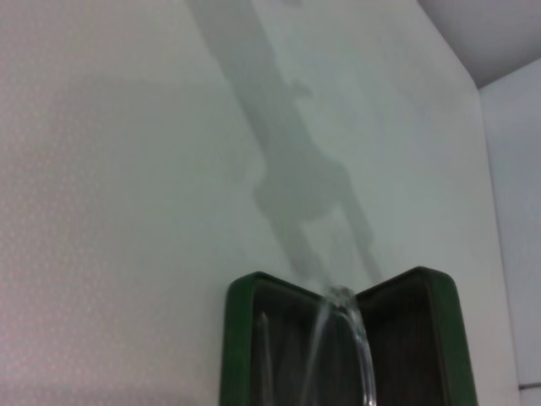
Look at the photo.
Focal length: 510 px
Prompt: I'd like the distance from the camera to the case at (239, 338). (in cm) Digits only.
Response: 20.8

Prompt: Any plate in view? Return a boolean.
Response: False

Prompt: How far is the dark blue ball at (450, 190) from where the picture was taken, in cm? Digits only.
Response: No dark blue ball visible

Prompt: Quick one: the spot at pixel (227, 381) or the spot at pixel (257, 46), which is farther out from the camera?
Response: spot at pixel (257, 46)

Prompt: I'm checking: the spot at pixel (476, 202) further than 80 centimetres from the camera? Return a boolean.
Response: False

